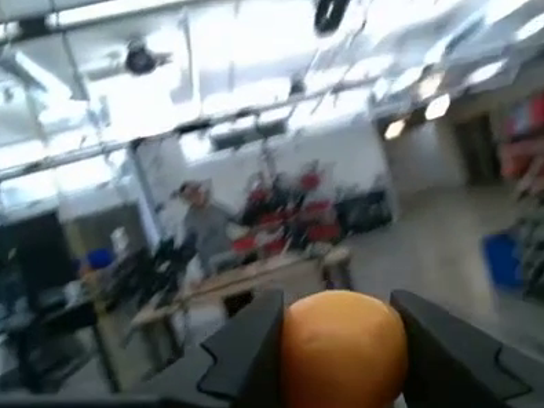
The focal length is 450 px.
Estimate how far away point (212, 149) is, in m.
5.105
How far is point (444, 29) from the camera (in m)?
5.145
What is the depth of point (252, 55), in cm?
444.4
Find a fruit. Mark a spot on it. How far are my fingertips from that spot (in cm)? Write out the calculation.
Where the fingertips would meet: at (339, 313), depth: about 11.0 cm
Fruit: at (344, 346), depth: about 8.5 cm
Forward = object depth - fingertip depth = 8.5 - 11.0 = -2.5 cm
Right of the fingertips: about -0.1 cm
Down from the fingertips: about 0.2 cm
Distance = sqrt(forward^2 + right^2 + down^2) = sqrt((-2.5)^2 + (-0.1)^2 + 0.2^2) = 2.5 cm
